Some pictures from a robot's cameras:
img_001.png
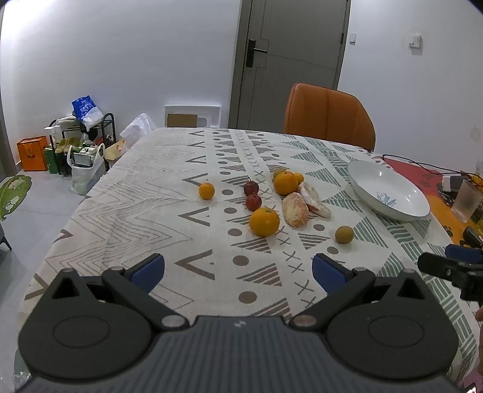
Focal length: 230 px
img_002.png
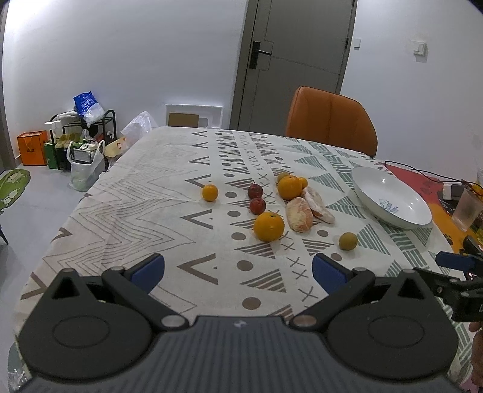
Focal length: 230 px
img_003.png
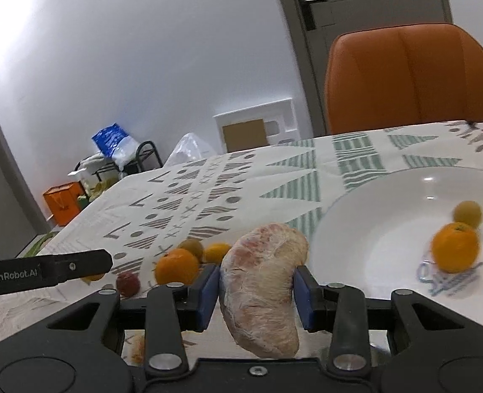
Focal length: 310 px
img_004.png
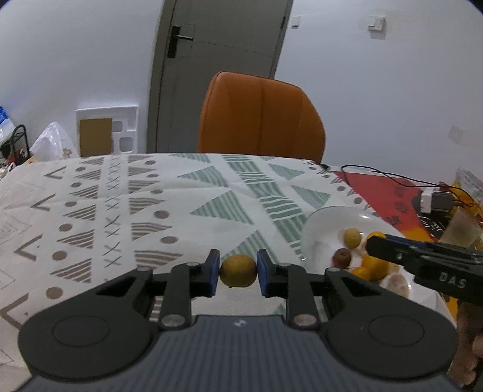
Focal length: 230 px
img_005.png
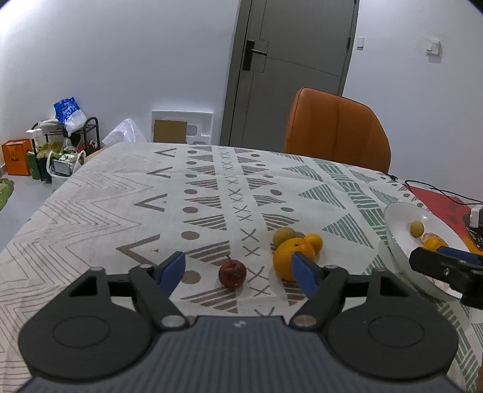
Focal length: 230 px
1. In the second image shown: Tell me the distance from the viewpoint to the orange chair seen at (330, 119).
approximately 89.9cm
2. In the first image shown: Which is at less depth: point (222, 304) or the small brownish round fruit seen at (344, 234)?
point (222, 304)
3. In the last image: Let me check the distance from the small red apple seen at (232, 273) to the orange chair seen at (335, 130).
approximately 73.7cm
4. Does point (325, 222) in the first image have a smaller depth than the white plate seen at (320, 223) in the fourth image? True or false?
false
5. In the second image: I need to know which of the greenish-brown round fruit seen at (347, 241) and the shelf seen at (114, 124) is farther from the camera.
the shelf
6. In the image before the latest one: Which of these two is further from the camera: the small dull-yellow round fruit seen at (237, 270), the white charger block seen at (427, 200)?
the white charger block
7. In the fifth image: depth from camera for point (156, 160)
approximately 37.9cm
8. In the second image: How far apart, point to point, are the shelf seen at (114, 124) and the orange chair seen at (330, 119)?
approximately 169.6cm
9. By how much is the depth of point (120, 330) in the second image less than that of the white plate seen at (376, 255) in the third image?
19.1cm
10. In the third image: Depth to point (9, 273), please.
approximately 13.5cm
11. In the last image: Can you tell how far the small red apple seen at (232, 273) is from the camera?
approximately 19.0cm
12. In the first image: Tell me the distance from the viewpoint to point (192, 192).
approximately 35.5cm
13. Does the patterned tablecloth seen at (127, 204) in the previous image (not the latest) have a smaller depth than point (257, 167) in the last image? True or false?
true
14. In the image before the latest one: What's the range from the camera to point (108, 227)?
approximately 22.8cm
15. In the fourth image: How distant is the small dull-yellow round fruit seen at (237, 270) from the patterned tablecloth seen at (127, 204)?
approximately 20.3cm
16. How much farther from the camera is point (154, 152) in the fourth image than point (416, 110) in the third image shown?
91.2cm
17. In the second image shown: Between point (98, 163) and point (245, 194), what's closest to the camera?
point (245, 194)
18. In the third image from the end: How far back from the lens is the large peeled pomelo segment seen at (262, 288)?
approximately 12.0cm
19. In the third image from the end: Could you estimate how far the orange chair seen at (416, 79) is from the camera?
approximately 64.7cm
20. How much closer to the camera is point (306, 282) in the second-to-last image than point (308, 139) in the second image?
77.2cm
